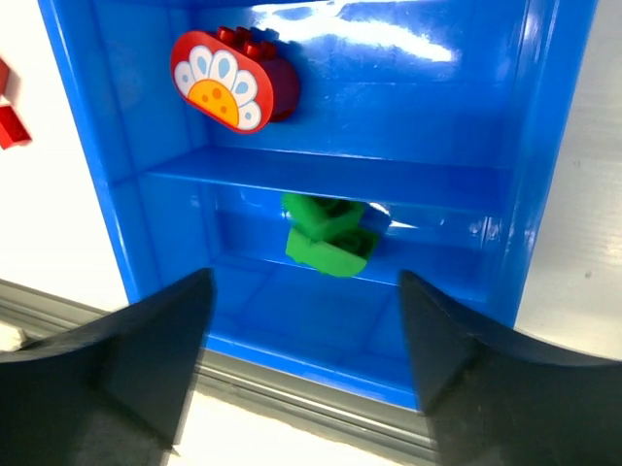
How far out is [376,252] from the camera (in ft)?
0.786

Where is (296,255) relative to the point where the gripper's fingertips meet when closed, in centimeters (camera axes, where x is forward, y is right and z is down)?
(7.5, -0.7, -0.4)

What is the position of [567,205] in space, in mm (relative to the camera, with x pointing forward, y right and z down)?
(192, 126, -13)

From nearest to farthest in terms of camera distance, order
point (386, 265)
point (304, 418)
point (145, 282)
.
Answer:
1. point (145, 282)
2. point (386, 265)
3. point (304, 418)

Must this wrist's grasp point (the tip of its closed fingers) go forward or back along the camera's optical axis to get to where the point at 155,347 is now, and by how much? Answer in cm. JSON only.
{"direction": "back", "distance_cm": 5.1}

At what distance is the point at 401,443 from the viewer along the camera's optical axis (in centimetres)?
32.4

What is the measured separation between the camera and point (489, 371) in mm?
69

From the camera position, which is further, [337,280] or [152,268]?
[337,280]

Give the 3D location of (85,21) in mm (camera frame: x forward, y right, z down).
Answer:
(162, -101, -90)

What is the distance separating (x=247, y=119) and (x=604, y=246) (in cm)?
19.4

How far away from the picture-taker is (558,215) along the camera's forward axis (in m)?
0.195

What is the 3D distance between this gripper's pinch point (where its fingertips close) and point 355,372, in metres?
0.064

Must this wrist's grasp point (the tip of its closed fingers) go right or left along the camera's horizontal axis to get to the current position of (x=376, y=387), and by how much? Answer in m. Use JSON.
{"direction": "right", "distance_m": 0.033}

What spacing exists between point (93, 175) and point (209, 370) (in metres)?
0.257

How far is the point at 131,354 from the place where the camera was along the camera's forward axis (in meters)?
0.086

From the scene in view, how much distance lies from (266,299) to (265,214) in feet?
0.192

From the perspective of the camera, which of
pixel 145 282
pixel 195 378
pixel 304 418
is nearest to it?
pixel 145 282

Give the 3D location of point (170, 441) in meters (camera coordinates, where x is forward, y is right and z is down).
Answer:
(0.108, -0.043, 0.060)

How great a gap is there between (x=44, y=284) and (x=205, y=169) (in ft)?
1.117

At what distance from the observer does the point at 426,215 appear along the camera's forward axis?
21.7 centimetres

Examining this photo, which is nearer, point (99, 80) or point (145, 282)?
point (99, 80)

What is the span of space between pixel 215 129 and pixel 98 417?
0.198 metres

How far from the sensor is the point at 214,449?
0.425m

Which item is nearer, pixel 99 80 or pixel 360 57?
pixel 99 80

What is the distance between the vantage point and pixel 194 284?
12.7 centimetres

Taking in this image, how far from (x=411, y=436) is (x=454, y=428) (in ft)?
0.886

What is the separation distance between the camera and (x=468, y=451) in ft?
0.261
